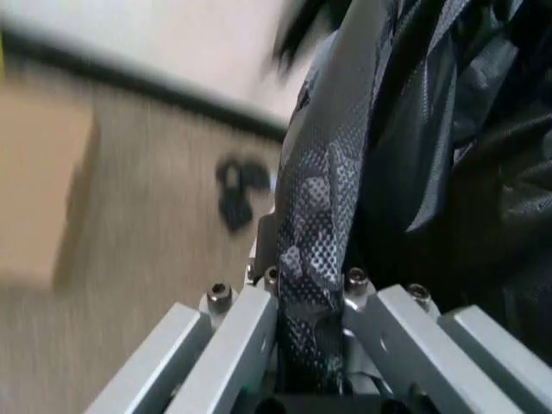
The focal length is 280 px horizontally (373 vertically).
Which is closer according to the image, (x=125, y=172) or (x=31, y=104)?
(x=31, y=104)

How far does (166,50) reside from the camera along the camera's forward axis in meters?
0.420

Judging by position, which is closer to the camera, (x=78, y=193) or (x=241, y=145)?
(x=78, y=193)

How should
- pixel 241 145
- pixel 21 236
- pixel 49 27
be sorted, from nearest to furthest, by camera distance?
pixel 21 236 → pixel 49 27 → pixel 241 145

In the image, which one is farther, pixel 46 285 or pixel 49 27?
pixel 49 27

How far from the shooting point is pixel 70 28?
38.8 centimetres

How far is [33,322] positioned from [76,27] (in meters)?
0.298

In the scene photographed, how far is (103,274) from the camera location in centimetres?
38.2

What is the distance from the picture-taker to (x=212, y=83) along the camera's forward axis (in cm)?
46.8

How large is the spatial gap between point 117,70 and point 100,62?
0.079 ft

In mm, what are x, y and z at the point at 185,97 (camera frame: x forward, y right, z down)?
(485, -154, -147)

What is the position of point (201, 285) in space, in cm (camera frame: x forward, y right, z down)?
(43.9, -11.4, 8.9)

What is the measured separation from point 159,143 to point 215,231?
0.484ft

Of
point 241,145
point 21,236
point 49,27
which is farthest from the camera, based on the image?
point 241,145

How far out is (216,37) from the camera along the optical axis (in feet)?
1.348

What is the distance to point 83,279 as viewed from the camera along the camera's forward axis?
0.369m

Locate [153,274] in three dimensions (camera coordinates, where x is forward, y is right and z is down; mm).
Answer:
(411, -177, 72)

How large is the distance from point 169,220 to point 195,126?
0.147 m

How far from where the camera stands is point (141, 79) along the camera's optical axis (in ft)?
1.490

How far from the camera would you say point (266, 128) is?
0.553 meters

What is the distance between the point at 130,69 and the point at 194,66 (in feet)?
0.330

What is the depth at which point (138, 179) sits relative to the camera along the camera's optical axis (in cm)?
44.2

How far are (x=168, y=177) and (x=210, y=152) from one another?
8.5 centimetres
